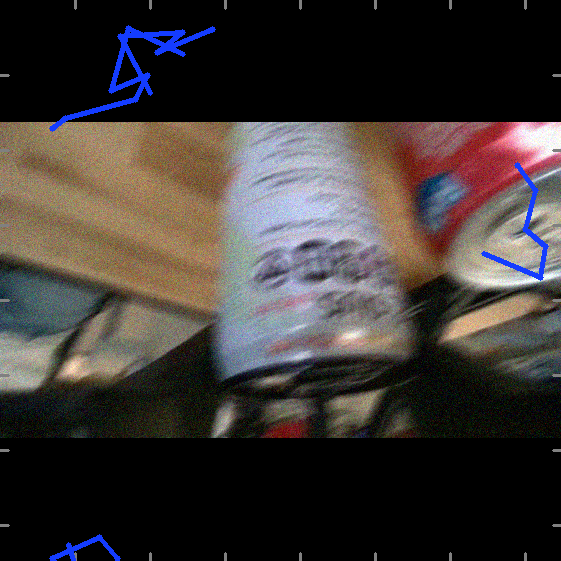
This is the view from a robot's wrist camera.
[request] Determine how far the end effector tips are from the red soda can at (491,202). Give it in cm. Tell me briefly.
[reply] Around 6.8 cm, I'd say.
